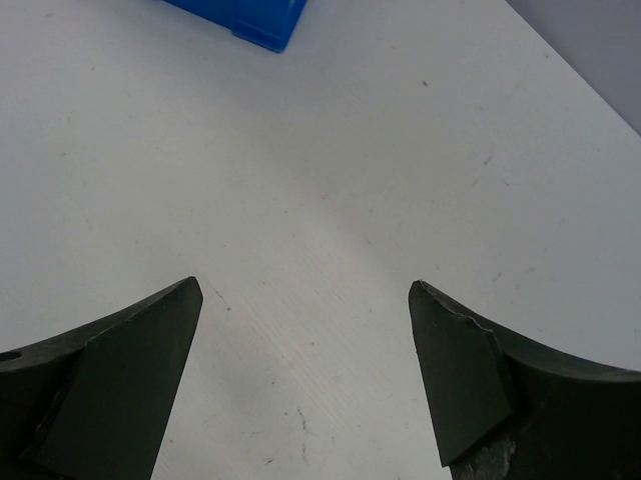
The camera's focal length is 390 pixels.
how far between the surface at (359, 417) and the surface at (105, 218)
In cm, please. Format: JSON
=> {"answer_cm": 25.5}
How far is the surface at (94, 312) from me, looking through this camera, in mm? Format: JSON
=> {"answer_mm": 286}
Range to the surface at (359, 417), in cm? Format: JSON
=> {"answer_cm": 30.8}
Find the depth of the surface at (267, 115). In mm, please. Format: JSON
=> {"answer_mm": 377}
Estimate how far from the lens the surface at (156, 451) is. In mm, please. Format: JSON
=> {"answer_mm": 112}
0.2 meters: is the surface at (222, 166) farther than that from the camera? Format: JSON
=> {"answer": true}
